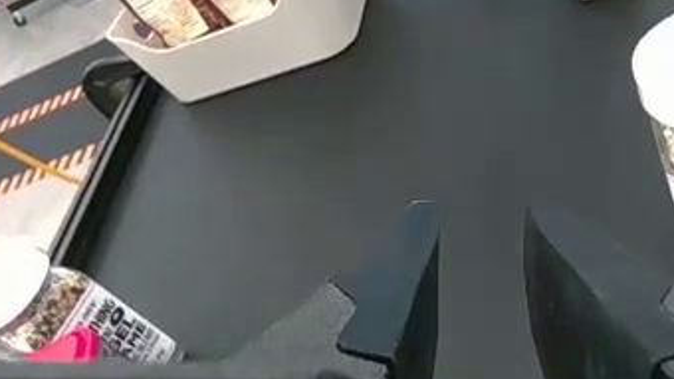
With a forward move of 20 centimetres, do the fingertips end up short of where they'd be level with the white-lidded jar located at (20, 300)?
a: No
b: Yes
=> a
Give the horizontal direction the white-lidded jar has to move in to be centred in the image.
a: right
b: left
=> a
